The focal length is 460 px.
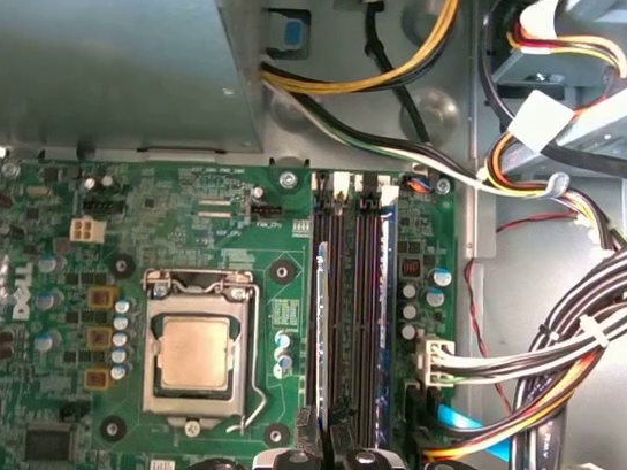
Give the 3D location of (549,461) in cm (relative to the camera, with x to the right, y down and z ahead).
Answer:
(8.1, 7.8, 15.6)

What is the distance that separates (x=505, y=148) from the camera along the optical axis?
0.194 meters

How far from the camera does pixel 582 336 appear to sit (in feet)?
0.526

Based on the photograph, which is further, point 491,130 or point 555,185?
point 491,130

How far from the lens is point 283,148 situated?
0.229m

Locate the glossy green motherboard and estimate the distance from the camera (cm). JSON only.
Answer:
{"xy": [56, 380], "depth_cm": 20.5}

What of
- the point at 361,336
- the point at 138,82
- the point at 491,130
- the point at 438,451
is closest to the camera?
the point at 138,82

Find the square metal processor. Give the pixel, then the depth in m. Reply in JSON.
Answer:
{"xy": [196, 351], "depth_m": 0.203}

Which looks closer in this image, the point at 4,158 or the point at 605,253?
the point at 605,253

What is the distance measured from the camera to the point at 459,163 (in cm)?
23.2

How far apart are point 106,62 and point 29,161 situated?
11.2 centimetres

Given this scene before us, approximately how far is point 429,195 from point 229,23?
13.4 centimetres

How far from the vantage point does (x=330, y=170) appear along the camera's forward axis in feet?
0.706

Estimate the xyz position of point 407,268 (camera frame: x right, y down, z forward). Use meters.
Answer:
(0.043, 0.015, 0.209)

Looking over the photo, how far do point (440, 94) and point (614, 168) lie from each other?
10.0 cm

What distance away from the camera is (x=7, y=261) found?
8.21 inches

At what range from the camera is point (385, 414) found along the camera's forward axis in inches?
7.71

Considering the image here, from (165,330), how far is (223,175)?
77 millimetres

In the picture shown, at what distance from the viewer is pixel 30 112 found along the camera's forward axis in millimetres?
176
